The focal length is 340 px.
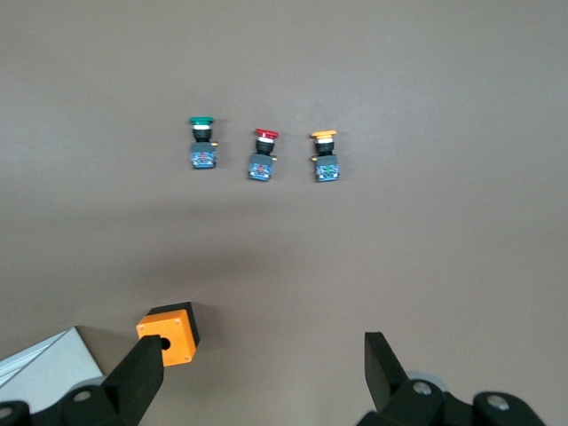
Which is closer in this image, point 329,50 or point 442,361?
point 329,50

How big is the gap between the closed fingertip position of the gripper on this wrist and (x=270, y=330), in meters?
0.470

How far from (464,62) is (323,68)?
0.222 meters

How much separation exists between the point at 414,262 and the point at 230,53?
456 mm

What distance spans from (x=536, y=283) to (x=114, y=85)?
0.782 m

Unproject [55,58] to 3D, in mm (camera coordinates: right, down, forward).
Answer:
(-356, -242, 525)

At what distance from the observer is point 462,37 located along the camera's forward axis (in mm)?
526

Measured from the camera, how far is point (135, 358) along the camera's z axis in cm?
12.7

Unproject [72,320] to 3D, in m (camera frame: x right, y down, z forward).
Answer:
(-0.378, 0.188, 0.601)

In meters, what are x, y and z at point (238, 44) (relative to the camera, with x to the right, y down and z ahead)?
(-0.074, -0.261, 0.525)

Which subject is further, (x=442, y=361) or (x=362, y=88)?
(x=442, y=361)

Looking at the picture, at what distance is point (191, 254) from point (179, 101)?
0.250 meters

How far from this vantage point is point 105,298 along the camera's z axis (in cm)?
59.5

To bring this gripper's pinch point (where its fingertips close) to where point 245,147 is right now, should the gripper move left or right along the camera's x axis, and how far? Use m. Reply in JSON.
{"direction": "left", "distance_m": 0.055}

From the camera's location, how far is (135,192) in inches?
22.19

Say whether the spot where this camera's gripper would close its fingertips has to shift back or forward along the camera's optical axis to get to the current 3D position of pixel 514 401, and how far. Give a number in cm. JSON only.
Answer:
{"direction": "back", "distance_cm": 7.0}

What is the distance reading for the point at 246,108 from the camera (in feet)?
1.782

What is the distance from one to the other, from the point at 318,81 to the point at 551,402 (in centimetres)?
72.5

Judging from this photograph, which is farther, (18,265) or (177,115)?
(18,265)

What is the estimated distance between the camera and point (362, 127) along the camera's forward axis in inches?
21.67

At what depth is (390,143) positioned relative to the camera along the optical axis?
555 mm

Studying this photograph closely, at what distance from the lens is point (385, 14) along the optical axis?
0.519m

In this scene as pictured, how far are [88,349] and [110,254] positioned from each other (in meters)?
0.185

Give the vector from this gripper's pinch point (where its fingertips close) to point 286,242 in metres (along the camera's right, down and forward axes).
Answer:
(0.011, -0.012, 0.418)

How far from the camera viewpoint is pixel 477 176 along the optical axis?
56.5 centimetres
